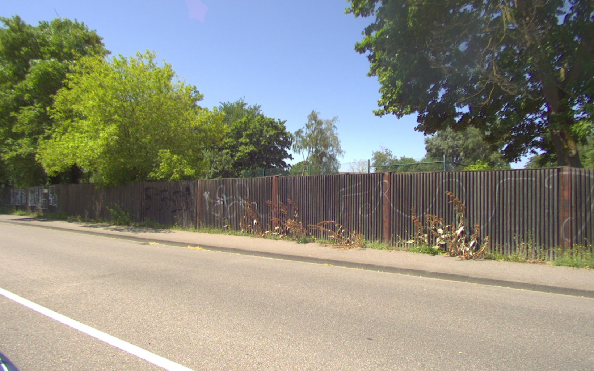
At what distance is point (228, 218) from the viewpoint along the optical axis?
13628 millimetres

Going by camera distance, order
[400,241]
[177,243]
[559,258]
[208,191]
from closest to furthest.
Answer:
[559,258] → [400,241] → [177,243] → [208,191]

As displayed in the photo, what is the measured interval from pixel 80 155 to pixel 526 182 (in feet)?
49.2

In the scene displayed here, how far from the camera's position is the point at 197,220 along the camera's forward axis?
14.7 m

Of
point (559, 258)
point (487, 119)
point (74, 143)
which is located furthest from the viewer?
point (74, 143)

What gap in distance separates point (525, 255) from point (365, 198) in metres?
4.09

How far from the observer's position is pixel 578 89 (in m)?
13.9

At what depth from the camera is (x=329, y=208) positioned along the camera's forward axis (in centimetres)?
1118

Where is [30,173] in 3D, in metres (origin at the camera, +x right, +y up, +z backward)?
(-18.25, 0.82, -24.32)

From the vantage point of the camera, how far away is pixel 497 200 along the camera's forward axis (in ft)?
28.5

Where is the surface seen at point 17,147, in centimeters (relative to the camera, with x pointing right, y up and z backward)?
(-1658, 222, -2105)

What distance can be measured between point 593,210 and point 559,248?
1.02 m

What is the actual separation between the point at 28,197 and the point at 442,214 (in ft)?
91.3

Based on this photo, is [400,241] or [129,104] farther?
[129,104]

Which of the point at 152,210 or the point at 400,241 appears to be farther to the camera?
the point at 152,210

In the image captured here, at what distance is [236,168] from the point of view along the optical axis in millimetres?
64673

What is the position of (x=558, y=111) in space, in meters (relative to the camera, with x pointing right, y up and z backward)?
(10.92, 3.02, -15.37)

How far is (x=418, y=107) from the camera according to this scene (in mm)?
15512

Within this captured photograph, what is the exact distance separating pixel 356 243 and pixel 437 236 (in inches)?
89.5

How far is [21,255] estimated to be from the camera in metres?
9.11

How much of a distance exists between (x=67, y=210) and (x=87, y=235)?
8.24 m

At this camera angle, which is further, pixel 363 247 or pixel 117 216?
pixel 117 216

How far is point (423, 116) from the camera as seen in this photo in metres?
16.8
